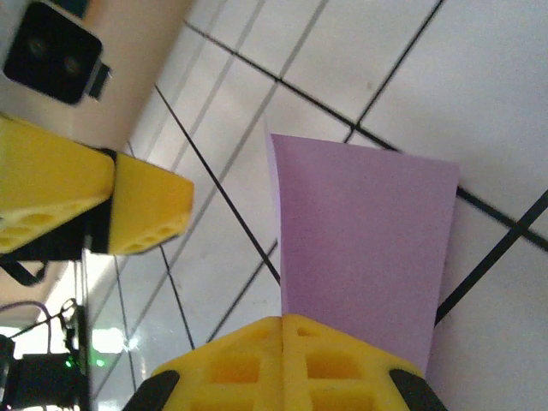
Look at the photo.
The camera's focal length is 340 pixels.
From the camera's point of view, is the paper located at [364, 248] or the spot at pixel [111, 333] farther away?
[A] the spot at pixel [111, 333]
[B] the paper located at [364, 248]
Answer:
A
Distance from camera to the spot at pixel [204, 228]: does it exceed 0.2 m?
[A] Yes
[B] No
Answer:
A
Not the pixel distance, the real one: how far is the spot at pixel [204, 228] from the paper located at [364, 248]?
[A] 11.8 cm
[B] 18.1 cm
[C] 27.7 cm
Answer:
B
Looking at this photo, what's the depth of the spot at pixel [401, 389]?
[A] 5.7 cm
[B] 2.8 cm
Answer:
A
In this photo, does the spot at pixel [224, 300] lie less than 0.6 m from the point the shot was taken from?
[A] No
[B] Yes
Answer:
B
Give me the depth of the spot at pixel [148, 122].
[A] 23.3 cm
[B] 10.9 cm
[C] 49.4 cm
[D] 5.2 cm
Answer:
C
